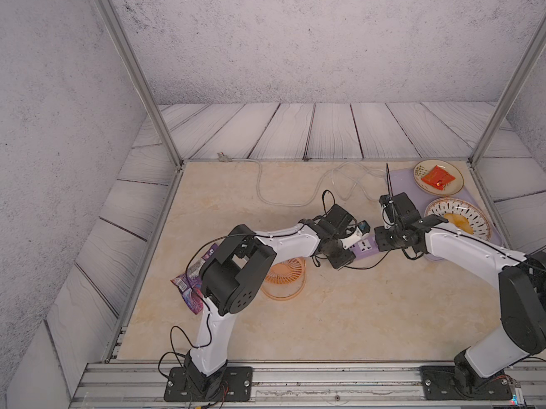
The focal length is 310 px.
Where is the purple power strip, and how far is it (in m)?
(368, 246), 0.953 m
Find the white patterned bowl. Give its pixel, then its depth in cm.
(480, 223), 101.9 cm
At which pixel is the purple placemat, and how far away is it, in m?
(403, 180), 1.162 m
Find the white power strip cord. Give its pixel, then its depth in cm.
(344, 168), 122.0 cm
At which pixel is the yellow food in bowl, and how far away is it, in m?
(461, 222), 1.000 m
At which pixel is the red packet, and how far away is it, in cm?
(439, 176), 114.7 cm
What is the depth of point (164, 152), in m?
1.187
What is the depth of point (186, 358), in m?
0.647
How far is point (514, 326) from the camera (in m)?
0.473
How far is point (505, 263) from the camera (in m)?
0.494
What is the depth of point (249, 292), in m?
0.539
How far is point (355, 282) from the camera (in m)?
0.913
